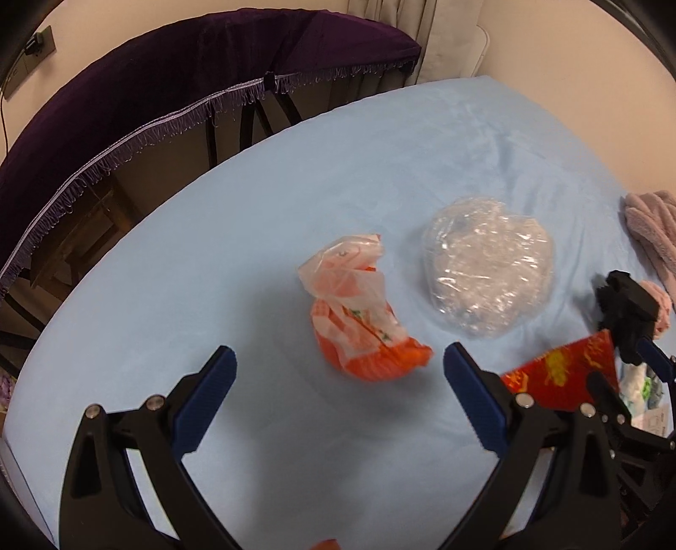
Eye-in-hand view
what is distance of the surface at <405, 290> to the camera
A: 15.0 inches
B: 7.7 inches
B
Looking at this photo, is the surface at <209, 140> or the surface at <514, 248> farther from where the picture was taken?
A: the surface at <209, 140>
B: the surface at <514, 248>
A
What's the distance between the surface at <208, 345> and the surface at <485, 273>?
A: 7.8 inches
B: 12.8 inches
A
